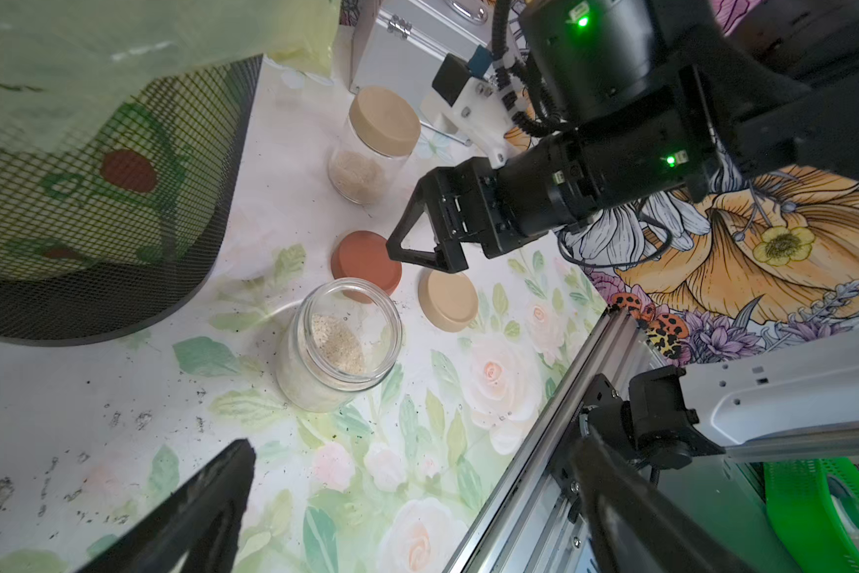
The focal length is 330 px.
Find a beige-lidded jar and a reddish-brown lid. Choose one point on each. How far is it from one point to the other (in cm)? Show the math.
Beige-lidded jar: pixel (378, 140), depth ≈ 36.5 cm
Reddish-brown lid: pixel (358, 259), depth ≈ 37.3 cm
Difference across the image ≈ 12.5 cm
Depth difference = 37.3 − 36.5 = 0.8 cm
Straight-line distance = √(difference across the image² + depth difference²) = √(12.5² + 0.8²) = 12.5 cm
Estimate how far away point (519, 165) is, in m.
0.229
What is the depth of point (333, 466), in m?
0.285
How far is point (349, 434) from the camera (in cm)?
30.3
